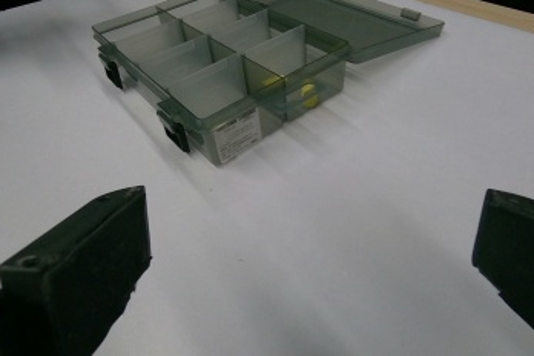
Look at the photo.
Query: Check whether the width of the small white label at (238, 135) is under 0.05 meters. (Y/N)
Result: Y.
